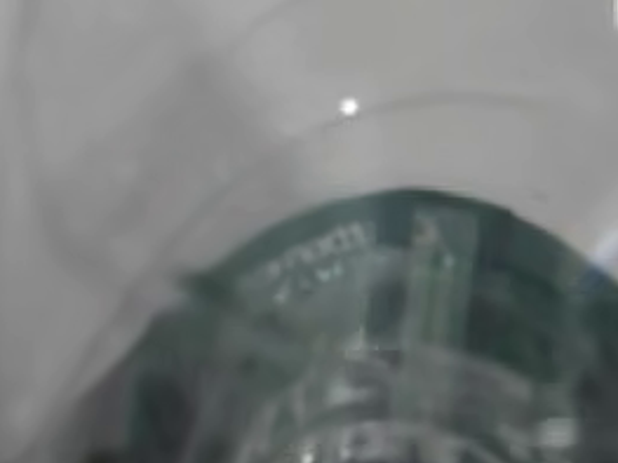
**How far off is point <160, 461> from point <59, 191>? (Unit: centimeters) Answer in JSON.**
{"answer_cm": 13.4}

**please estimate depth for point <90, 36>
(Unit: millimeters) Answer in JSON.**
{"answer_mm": 246}

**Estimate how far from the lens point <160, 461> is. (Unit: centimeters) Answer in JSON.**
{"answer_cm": 10.2}

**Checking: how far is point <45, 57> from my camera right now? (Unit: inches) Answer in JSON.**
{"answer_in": 9.5}

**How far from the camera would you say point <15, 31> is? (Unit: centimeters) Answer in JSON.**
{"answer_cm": 24.4}

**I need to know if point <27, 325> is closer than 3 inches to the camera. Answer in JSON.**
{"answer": false}

